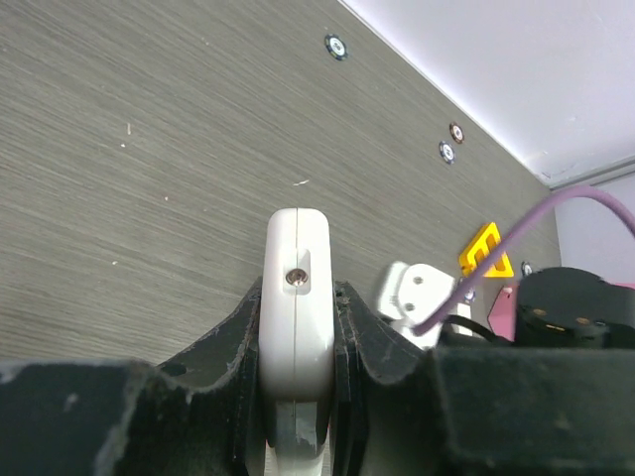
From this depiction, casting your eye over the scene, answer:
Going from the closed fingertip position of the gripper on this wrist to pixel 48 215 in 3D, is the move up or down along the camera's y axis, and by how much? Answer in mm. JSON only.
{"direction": "up", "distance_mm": 35}

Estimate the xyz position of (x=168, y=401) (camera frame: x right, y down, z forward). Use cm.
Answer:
(-1.5, 1.6, 4.2)

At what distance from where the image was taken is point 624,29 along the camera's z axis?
0.657 m

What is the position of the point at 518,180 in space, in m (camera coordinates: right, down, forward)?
(0.410, -0.117, 0.876)

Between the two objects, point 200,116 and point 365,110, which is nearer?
point 200,116

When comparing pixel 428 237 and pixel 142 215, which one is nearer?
pixel 142 215

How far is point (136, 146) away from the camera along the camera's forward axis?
36.7 cm

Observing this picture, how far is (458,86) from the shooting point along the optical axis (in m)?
0.783

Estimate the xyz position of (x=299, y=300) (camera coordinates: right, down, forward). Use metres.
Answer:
(-0.004, 0.014, 0.096)

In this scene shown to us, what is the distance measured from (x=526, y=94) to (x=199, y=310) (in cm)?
72.4

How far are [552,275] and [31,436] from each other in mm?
290

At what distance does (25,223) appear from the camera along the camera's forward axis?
0.298 m

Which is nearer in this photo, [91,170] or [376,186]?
[91,170]

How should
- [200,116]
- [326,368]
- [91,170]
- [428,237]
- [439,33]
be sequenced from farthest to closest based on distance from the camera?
1. [439,33]
2. [428,237]
3. [200,116]
4. [91,170]
5. [326,368]

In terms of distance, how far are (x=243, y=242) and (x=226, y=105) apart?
14.7 centimetres

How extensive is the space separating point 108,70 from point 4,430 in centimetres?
40.6

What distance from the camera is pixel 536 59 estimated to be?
2.368 feet

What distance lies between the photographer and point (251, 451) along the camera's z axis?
0.091 m

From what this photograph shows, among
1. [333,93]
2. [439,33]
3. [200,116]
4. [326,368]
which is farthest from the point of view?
[439,33]

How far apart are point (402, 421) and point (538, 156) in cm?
101.8

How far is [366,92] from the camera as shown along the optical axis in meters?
0.614

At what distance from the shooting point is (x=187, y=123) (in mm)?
406

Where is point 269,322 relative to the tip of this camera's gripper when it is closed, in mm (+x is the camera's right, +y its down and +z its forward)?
(-6, 0, -55)

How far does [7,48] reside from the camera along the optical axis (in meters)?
0.321

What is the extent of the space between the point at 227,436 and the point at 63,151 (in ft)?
1.092

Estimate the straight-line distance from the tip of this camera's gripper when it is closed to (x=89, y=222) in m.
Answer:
0.247

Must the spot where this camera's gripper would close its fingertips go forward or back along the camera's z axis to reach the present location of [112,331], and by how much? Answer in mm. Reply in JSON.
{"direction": "forward", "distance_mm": 165}
